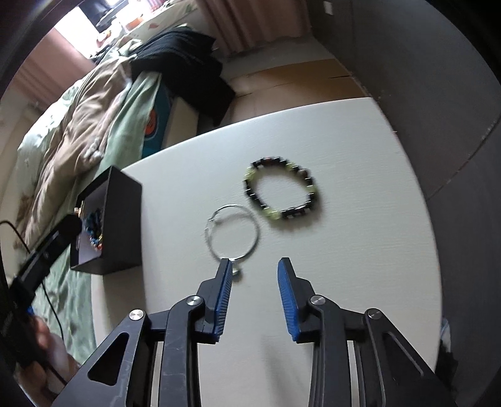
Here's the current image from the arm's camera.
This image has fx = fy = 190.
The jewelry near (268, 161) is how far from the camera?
17.9 cm
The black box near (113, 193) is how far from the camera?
17.8 cm
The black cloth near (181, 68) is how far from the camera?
54.7 cm
